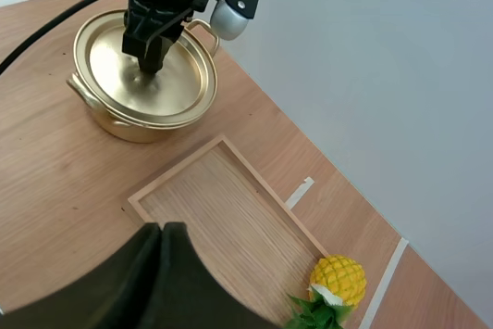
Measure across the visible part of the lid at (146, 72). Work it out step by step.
Real size ≈ 16.4 cm
Edge pixels: (74, 51), (215, 92)
Size in pixels = √((215 - 74)² + (92 - 51)²) = 147 px
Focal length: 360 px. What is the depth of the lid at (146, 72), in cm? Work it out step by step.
Depth = focal length × real size / size in pixels = 360 × 16.4 / 147 = 40.2 cm
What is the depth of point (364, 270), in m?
0.48
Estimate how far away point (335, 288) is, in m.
0.37
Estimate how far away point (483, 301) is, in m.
0.50
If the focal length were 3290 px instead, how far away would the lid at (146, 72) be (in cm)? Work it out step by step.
Depth = focal length × real size / size in pixels = 3290 × 16.4 / 147 = 367.0 cm
